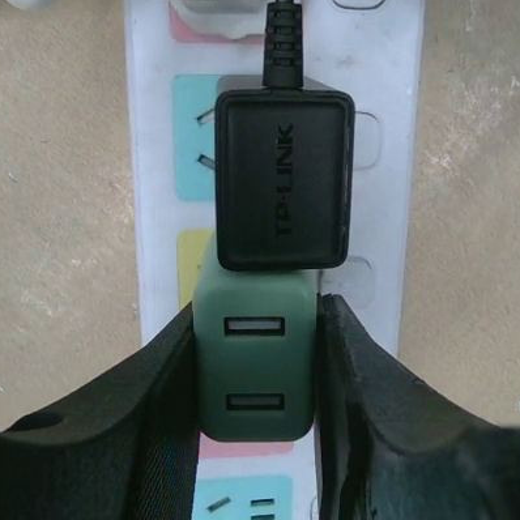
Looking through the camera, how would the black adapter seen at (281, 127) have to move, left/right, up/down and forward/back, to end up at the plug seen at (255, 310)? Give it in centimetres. Left by 0.6 cm / down by 3.6 cm / forward by 1.1 cm.
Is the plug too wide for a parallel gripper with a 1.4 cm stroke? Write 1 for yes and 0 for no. 1
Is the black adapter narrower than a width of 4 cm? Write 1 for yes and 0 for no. 1
